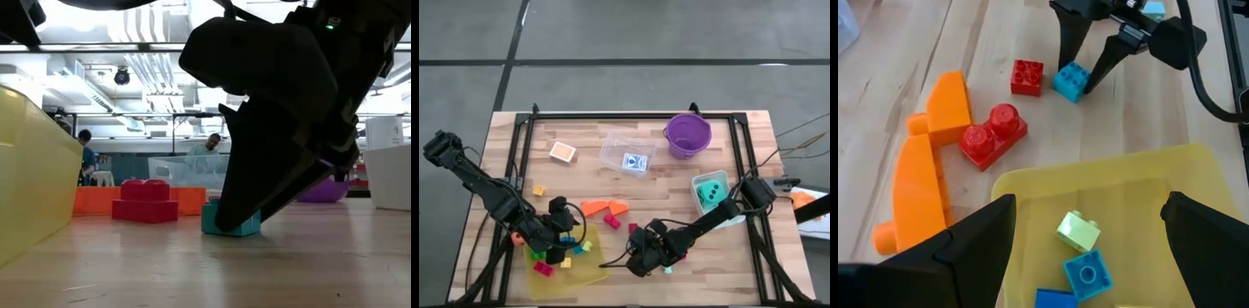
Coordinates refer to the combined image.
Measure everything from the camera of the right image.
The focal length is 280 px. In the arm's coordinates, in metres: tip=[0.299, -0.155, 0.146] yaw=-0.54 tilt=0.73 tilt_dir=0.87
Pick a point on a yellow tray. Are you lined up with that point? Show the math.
Yellow tray: pixel (1183, 173)
Going straight down, the gripper lands at: (1052, 239)
Error right in the image ≈ 0.135 m
Error up in the image ≈ 0.066 m
Image right, in the arm's axes = (cos(yaw), sin(yaw)) = (cos(-0.54), sin(-0.54)) = (0.858, -0.514)
Image up, in the arm's axes = (-sin(yaw), cos(yaw)) = (0.514, 0.858)
Move = error right × image right + error up × image up = 0.135 × (0.858, -0.514) + 0.066 × (0.514, 0.858) = (0.150, -0.013) m
Target = tip + move = (0.299, -0.155) + (0.150, -0.013) = (0.449, -0.168) m
Distance to move = √(0.150² + (-0.013)²) = 0.151 m
Lined up (within 0.02 m)? 0.151 ≥ 0.02, so no
